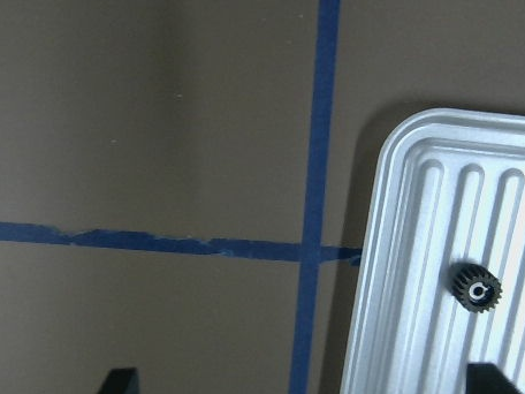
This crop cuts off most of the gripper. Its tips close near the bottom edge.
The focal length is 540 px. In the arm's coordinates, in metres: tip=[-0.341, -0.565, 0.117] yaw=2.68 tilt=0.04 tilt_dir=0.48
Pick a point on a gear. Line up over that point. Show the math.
Gear: at (477, 289)
Spot straight below the gripper: (287, 263)
Error right in the picture ≈ 0.096 m
Error up in the picture ≈ -0.014 m
Picture right, in the arm's axes = (cos(yaw), sin(yaw)) = (cos(2.68), sin(2.68)) = (-0.895, 0.445)
Picture up, in the arm's axes = (-sin(yaw), cos(yaw)) = (-0.445, -0.895)
Move = error right × picture right + error up × picture up = 0.096 × (-0.895, 0.445) + (-0.014) × (-0.445, -0.895) = (-0.080, 0.055) m
New position = tip + move = (-0.341, -0.565) + (-0.080, 0.055) = (-0.421, -0.510) m
Length of the move = √((-0.080)² + 0.055²) = 0.097 m
Lined up already (within 0.02 m)? 0.097 ≥ 0.02, so no
